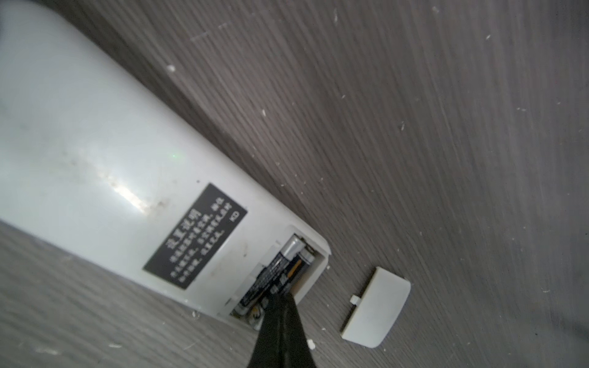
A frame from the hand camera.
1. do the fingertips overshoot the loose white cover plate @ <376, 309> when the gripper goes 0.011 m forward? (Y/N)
N
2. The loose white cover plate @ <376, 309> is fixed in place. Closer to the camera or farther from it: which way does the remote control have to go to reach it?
farther
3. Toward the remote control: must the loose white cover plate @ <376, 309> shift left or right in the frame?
left
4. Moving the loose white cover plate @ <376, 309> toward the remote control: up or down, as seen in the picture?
up
